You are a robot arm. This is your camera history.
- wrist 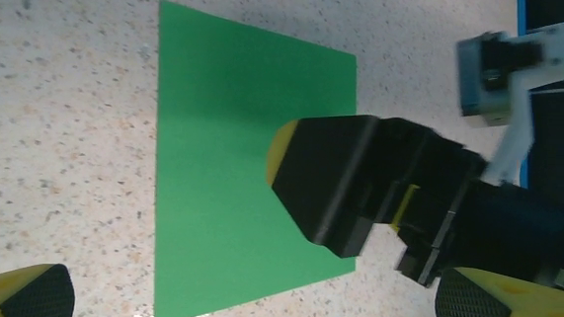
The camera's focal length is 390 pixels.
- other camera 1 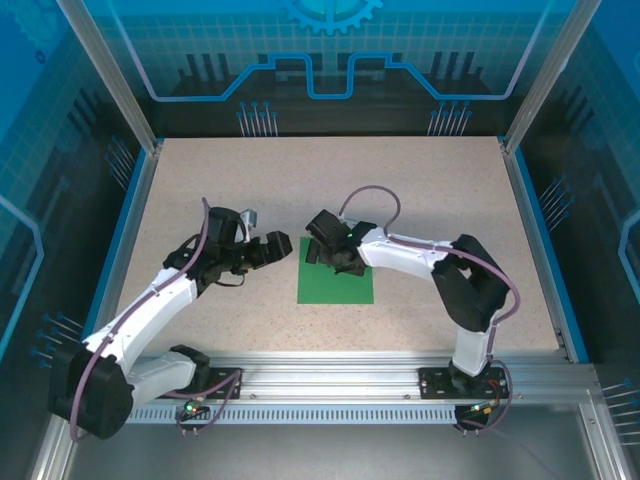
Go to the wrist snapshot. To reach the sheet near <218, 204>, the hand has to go left.
